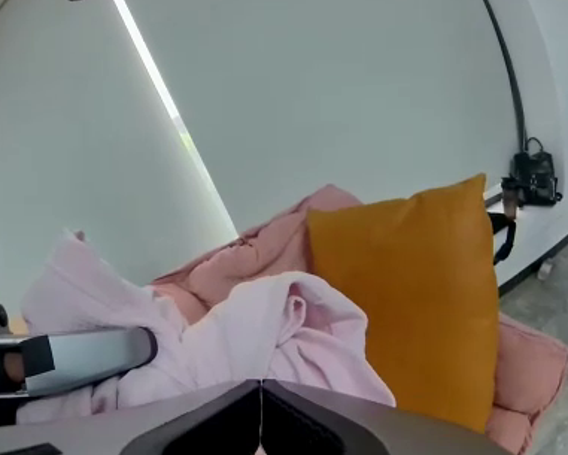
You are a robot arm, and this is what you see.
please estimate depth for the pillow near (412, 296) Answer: It's roughly 35 cm from the lens.
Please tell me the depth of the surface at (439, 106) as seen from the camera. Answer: The depth is 83 cm.
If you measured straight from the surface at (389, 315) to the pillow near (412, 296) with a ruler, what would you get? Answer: Roughly 5 cm.
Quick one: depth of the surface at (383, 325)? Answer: The surface at (383, 325) sits about 36 cm away.
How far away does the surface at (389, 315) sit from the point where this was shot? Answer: That's 36 cm.
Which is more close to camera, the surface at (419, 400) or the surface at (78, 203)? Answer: The surface at (419, 400) is closer.
